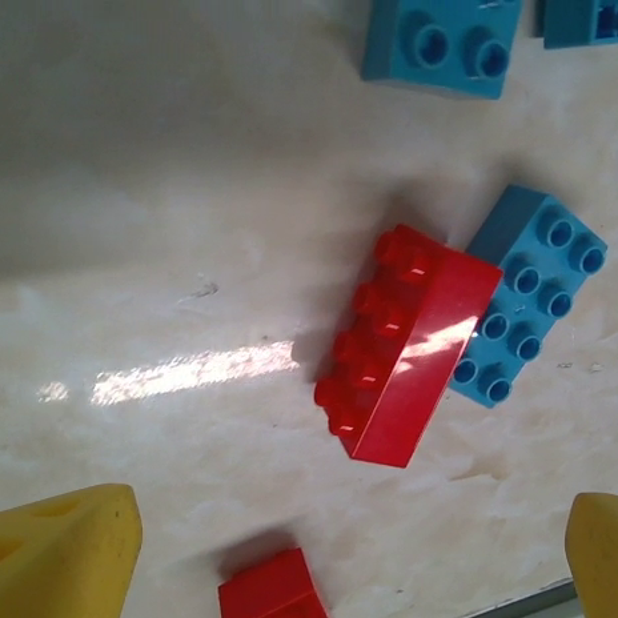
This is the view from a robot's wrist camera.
left or right from the fingertips to the lone red brick @ x=276, y=606 = left
the blue eight-stud brick @ x=526, y=296 in-plane fingertip correction (millimetres; count right and down as positive) = +52, -10
Vertical end effector aim correction toward the lone red brick @ x=276, y=606 (wrist cam) = down
gripper advance to level with the blue eight-stud brick @ x=526, y=296 (millimetres) = 78
gripper advance to level with the lone red brick @ x=276, y=606 (millimetres) = 43
